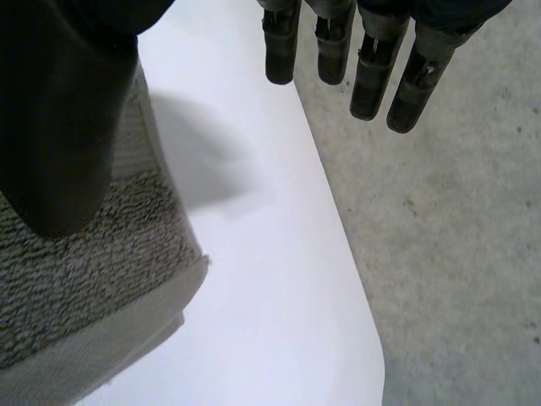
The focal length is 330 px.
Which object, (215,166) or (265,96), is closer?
(215,166)

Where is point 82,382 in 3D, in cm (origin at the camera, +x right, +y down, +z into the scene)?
(-6.7, 6.6, 12.0)

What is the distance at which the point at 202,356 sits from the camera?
0.18 metres

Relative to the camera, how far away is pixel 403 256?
0.51 m

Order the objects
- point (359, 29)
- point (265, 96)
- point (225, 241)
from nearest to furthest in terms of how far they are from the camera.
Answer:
1. point (225, 241)
2. point (265, 96)
3. point (359, 29)

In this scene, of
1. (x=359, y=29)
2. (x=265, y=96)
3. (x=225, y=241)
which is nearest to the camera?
(x=225, y=241)

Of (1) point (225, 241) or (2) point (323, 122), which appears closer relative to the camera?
(1) point (225, 241)

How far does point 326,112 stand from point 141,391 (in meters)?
0.47

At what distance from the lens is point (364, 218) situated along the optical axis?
20.77 inches

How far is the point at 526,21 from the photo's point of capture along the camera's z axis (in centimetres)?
41.0

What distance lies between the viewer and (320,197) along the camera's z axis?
47.6 centimetres

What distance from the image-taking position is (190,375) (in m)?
0.17

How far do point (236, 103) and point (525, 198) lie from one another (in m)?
0.40

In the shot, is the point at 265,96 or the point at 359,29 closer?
the point at 265,96

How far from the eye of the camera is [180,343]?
0.549ft

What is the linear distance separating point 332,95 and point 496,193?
271mm

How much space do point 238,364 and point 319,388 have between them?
0.429 feet

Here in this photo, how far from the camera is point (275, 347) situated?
24.6cm

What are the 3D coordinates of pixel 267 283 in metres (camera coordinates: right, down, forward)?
(0.000, 0.066, 0.264)

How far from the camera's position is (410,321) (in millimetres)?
522

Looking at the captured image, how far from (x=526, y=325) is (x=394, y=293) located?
174 millimetres

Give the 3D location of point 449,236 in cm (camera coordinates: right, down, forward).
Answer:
(26.5, 5.3, 48.2)

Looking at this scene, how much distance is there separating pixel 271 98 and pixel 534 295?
1.451ft
